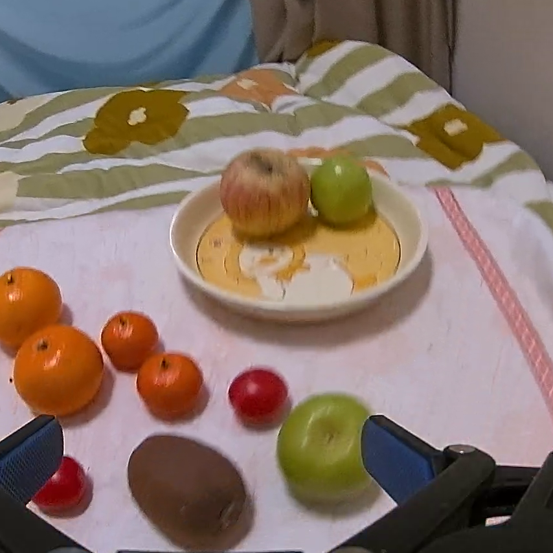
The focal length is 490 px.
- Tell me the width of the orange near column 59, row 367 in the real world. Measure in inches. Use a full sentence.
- The true width of the orange near column 59, row 367 is 2.2 inches.
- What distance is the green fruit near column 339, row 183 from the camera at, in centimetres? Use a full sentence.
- The estimated depth of the green fruit near column 339, row 183 from the camera is 36.6 centimetres.
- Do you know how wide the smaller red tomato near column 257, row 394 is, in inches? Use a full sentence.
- The width of the smaller red tomato near column 257, row 394 is 1.3 inches.
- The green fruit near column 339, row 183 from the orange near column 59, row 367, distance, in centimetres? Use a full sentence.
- The Euclidean distance from the green fruit near column 339, row 183 to the orange near column 59, row 367 measures 25.1 centimetres.
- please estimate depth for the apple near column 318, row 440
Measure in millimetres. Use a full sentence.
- Along the camera's viewing axis, the apple near column 318, row 440 is 211 millimetres out.
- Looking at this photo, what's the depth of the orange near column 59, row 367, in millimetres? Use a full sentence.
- Along the camera's viewing axis, the orange near column 59, row 367 is 276 millimetres out.
